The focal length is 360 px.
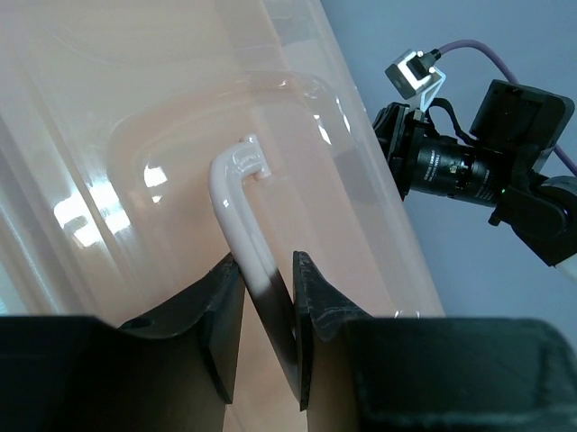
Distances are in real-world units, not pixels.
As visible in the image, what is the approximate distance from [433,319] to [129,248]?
0.627 feet

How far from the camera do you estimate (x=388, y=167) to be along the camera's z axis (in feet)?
1.131

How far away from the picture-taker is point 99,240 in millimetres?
192

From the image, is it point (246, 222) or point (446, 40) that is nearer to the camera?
point (246, 222)

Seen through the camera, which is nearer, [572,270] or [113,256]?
[113,256]

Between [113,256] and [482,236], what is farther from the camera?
[482,236]

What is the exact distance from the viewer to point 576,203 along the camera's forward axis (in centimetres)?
28.3

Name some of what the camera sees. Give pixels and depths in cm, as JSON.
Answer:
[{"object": "white lid handle", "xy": [236, 193], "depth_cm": 13.4}]

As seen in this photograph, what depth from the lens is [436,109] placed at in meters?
0.538

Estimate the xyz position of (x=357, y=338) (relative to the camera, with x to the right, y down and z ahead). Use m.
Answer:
(0.008, 0.012, 0.036)

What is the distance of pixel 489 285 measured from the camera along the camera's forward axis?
0.615m

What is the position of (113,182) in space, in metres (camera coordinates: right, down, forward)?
(-0.095, -0.021, 0.199)

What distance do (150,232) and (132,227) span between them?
10 millimetres

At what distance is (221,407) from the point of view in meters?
0.094

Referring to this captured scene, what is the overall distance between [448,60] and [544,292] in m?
0.396

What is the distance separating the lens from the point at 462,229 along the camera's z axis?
0.602m

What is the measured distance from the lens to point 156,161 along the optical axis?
215 millimetres

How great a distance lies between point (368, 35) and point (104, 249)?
0.543 m
